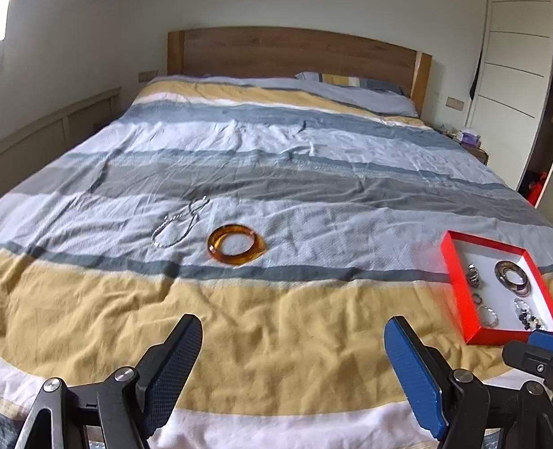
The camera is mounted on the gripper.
What's the depth of the bed near (269, 320) in this frame? I need it in cm.
Answer:
29.4 centimeters.
Which sits closer to the camera, the point at (420, 391) or the point at (192, 252), in this frame?
Answer:
The point at (420, 391).
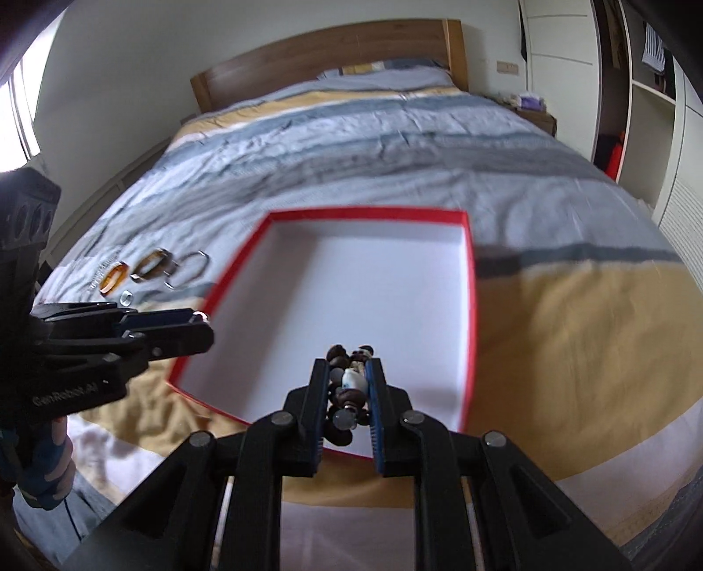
What's the depth of the bed near (396, 145) in this frame? I need it in cm.
Answer:
46.3 centimeters.
Which sits closer to the camera, the wooden nightstand near (538, 117) or the point at (227, 234), in this frame?
Answer:
The point at (227, 234).
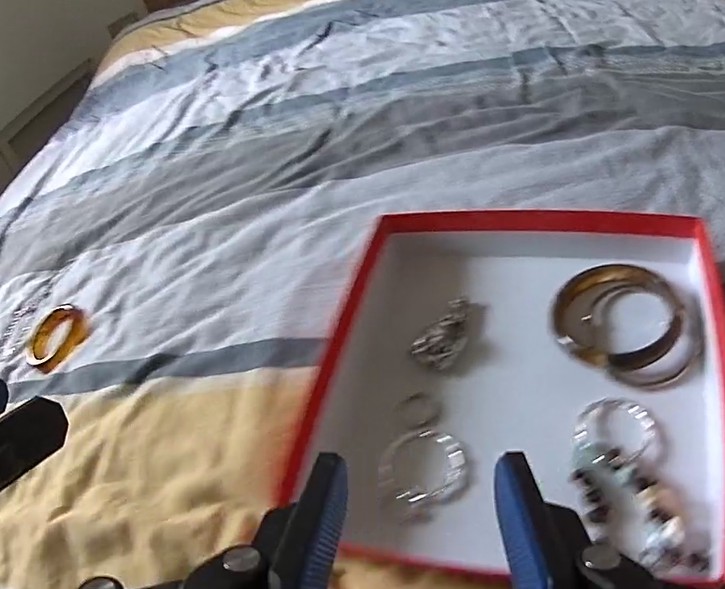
What's the depth of the silver watch near (446, 334) in this frame? I need it in cm.
Answer:
28.7 centimeters.
Which sits closer to the camera, the red box near (541, 220) or the point at (34, 208), in this frame?
Answer:
The red box near (541, 220).
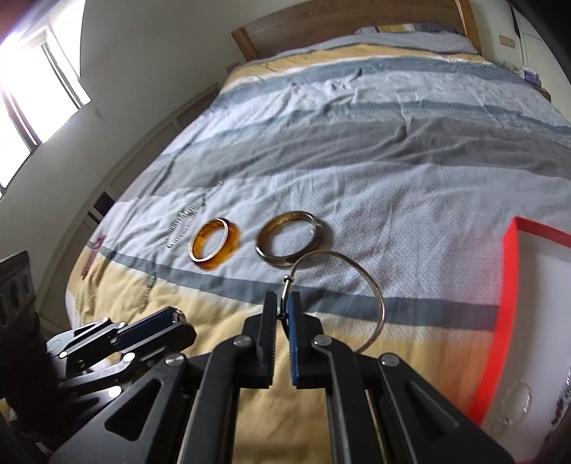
What's the depth of the point at (244, 222) in this frame? I need it in cm.
Answer:
29.2 centimeters.
Which sits closer to the camera, the point at (103, 193) or the point at (204, 102), in this frame?
Answer:
The point at (103, 193).
